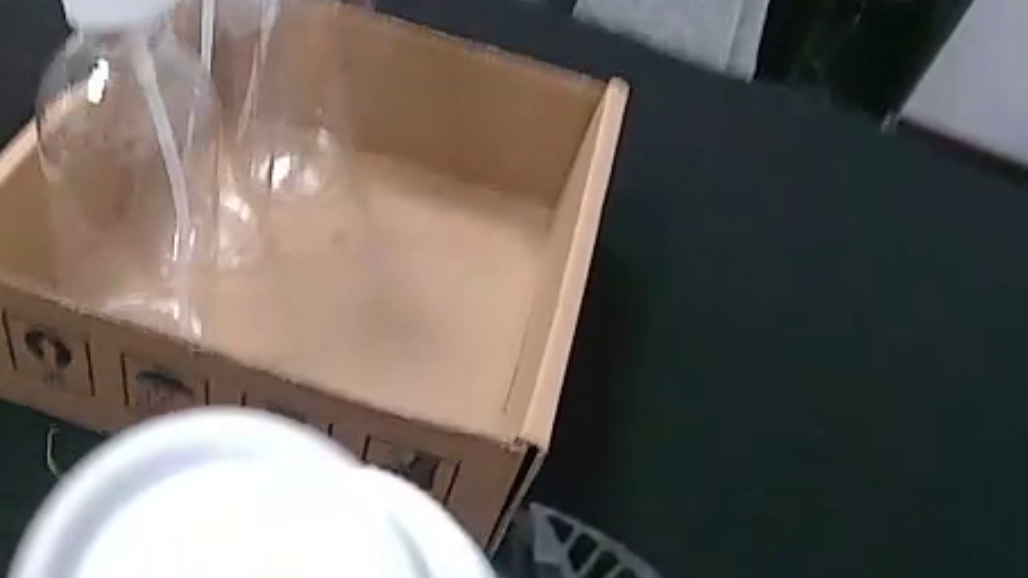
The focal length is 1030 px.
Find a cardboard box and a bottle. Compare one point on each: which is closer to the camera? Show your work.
Cardboard box: pixel (420, 347), depth ≈ 30.9 cm
Bottle: pixel (127, 114), depth ≈ 23.0 cm
Compare the depths: 23.0 < 30.9
Closer to the camera: bottle
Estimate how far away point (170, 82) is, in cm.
22.9
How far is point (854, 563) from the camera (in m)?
0.283
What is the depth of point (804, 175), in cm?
38.7
